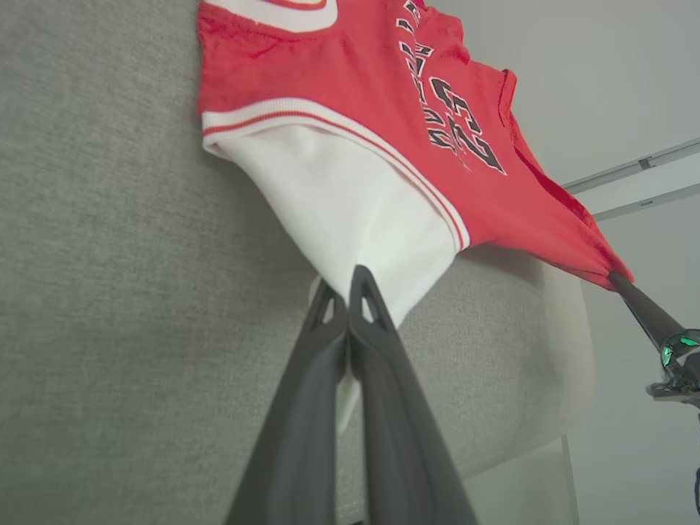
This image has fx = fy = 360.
### In this picture, how far from the camera is pixel column 220, row 40 (millimetres)?
161 millimeters.

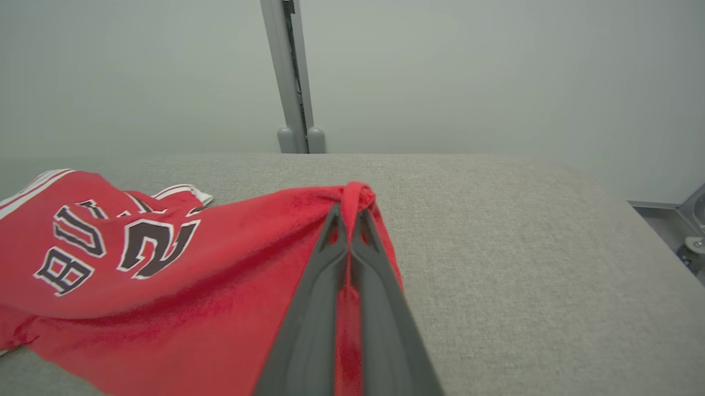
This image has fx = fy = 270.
### In this picture, how far from the camera is pixel column 426, row 24 (millimetres)?
457 millimeters.

